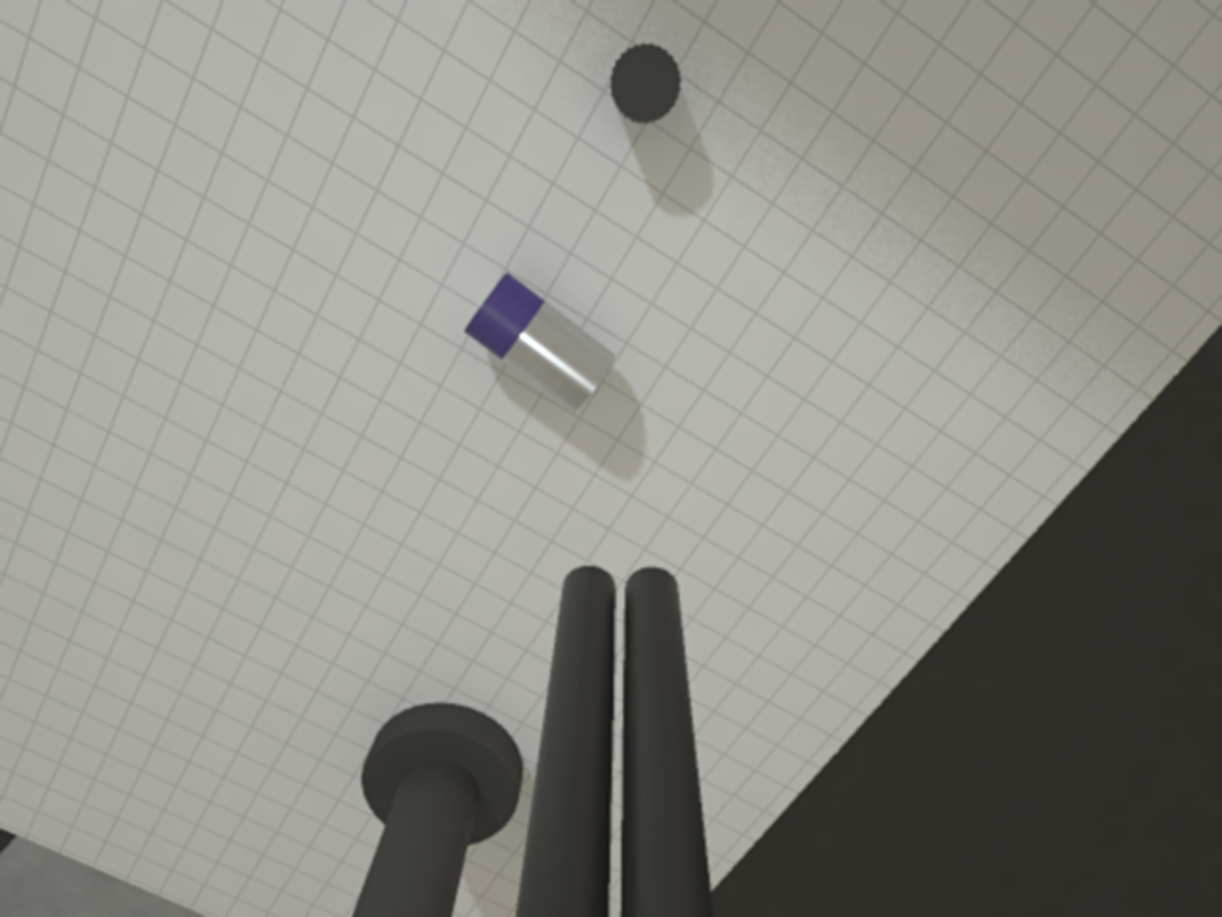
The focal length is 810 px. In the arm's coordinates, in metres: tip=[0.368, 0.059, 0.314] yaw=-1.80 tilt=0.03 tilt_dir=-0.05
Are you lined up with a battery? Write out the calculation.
Battery: pixel (539, 342)
Going straight down, the gripper lands at: (628, 289)
Gap right in the image ≈ -0.038 m
Gap up in the image ≈ -0.019 m
Image right, in the arm's axes = (cos(yaw), sin(yaw)) = (cos(-1.80), sin(-1.80)) = (-0.227, -0.974)
Image up, in the arm's axes = (-sin(yaw), cos(yaw)) = (0.974, -0.227)
Move = gap right × image right + gap up × image up = -0.038 × (-0.227, -0.974) + (-0.019) × (0.974, -0.227) = (-0.010, 0.041) m
New position = tip + move = (0.368, 0.059) + (-0.010, 0.041) = (0.358, 0.100) m
Length of the move = √((-0.010)² + 0.041²) = 0.042 m
Lined up (within 0.02 m)? 0.042 ≥ 0.02, so no
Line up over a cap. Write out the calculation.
Cap: pixel (646, 83)
Going straight down, the gripper lands at: (628, 289)
Gap right in the image ≈ 0.006 m
Gap up in the image ≈ 0.084 m
Image right, in the arm's axes = (cos(yaw), sin(yaw)) = (cos(-1.80), sin(-1.80)) = (-0.227, -0.974)
Image up, in the arm's axes = (-sin(yaw), cos(yaw)) = (0.974, -0.227)
Move = gap right × image right + gap up × image up = 0.006 × (-0.227, -0.974) + 0.084 × (0.974, -0.227) = (0.080, -0.025) m
New position = tip + move = (0.368, 0.059) + (0.080, -0.025) = (0.448, 0.034) m
Length of the move = √(0.080² + (-0.025)²) = 0.084 m
Already lined up (within 0.02 m)? 0.084 ≥ 0.02, so no
